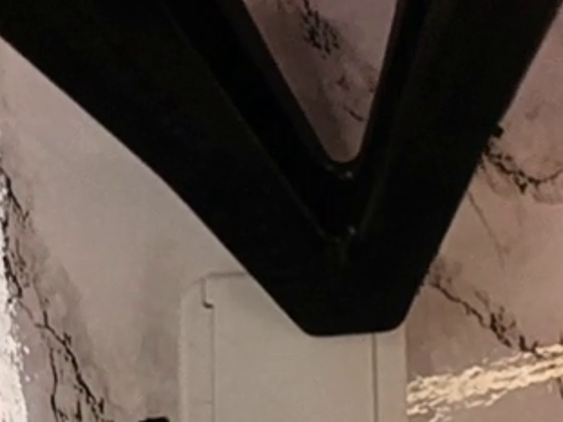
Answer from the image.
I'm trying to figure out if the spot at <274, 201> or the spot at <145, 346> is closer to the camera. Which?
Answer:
spot at <274, 201>
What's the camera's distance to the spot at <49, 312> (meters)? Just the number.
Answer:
0.111
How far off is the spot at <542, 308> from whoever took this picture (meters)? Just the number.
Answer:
0.116
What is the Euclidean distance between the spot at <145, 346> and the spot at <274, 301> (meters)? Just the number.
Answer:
0.032
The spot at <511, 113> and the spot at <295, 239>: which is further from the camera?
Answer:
spot at <511, 113>
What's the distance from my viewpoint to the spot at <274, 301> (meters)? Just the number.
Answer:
0.093
